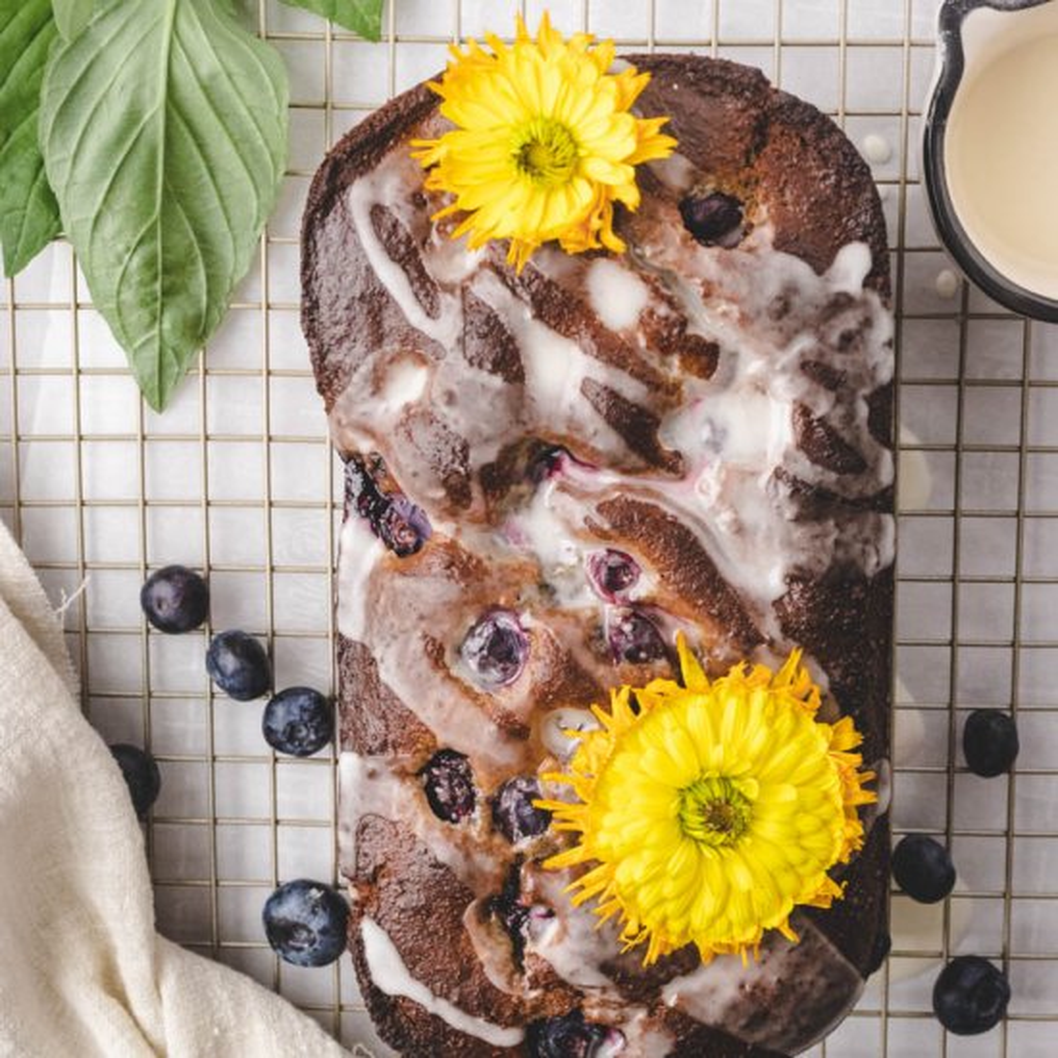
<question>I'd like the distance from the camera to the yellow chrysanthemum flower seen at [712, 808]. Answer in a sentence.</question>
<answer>I'd say 42.0 cm.</answer>
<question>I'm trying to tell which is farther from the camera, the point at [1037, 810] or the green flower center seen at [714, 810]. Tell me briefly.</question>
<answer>the point at [1037, 810]</answer>
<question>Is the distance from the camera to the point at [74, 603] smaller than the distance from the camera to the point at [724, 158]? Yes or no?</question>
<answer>No.</answer>
